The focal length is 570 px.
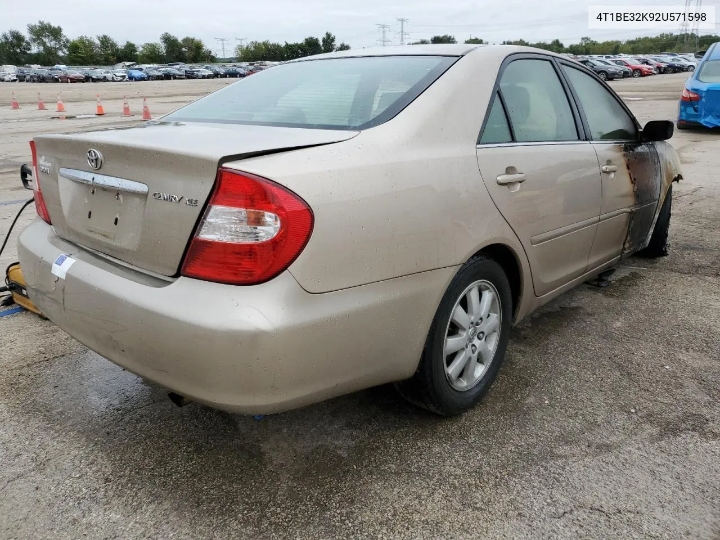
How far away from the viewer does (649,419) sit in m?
2.51

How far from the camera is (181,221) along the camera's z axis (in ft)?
5.85

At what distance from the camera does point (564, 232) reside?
9.46 ft

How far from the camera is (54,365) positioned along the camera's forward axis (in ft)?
9.81

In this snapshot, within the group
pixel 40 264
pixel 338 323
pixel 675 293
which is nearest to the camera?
pixel 338 323

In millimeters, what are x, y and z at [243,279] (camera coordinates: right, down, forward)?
(-348, 29, 1700)

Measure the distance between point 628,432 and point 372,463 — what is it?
43.3 inches

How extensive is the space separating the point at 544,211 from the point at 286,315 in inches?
59.5

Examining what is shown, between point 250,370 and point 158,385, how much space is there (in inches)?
17.2

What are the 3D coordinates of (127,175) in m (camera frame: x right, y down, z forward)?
(-0.79, -0.32, 1.93)

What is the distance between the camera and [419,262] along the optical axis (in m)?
2.02

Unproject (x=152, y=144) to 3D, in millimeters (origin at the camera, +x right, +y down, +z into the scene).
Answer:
(-693, -419, 1904)

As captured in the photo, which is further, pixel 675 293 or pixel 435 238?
pixel 675 293

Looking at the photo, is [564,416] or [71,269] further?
[564,416]

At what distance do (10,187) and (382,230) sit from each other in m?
7.51

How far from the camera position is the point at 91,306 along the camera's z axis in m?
2.00

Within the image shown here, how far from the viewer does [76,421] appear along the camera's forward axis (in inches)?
98.3

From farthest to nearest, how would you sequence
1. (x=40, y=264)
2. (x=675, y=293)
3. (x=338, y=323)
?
(x=675, y=293) → (x=40, y=264) → (x=338, y=323)

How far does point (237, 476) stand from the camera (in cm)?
214

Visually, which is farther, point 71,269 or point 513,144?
point 513,144

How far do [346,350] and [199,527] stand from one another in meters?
0.77

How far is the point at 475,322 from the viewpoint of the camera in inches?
96.5

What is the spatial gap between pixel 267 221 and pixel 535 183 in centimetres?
143
